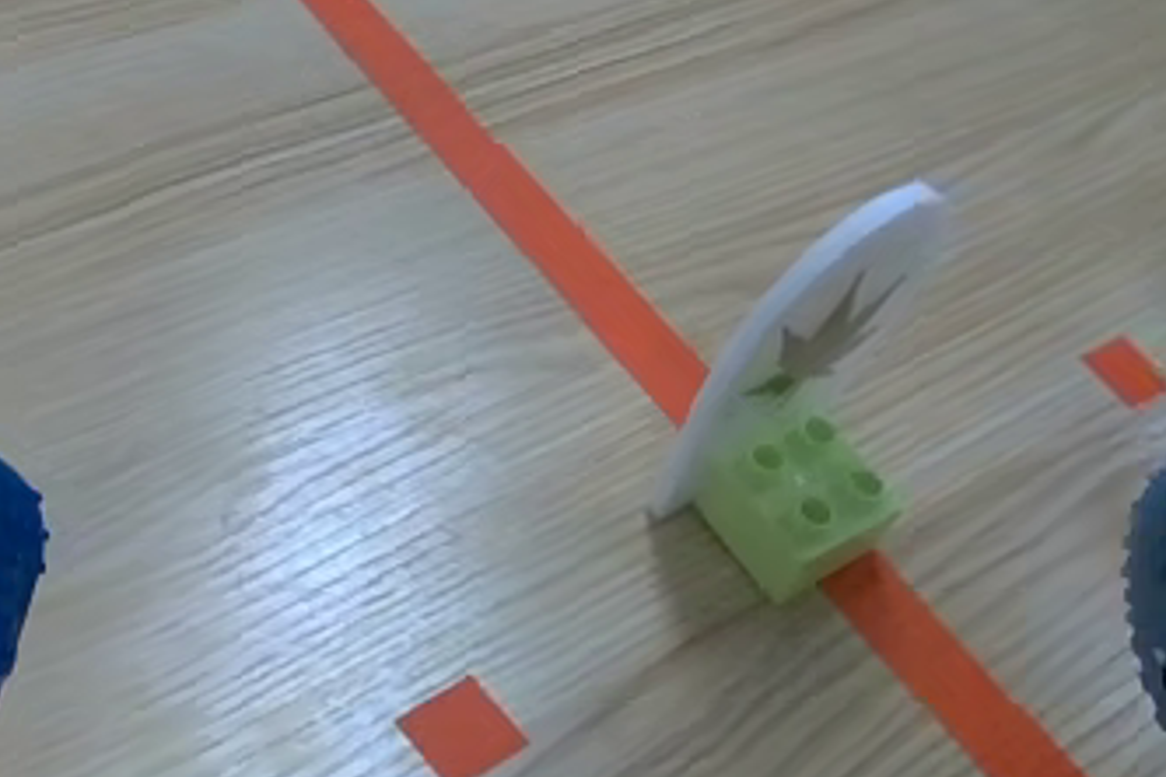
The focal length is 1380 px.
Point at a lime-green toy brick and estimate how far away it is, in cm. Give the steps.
Location: (796, 502)
Edges: (727, 543), (846, 441)
Span in the image = √((846 - 727)² + (543 - 441)²) = 157 px
Physical span ≈ 3.5 cm
Depth = focal length · physical span / span in the image = 1380 · 3.5 / 157 = 30.8 cm
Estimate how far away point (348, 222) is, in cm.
37.0
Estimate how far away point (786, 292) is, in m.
0.262
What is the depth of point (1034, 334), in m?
0.375
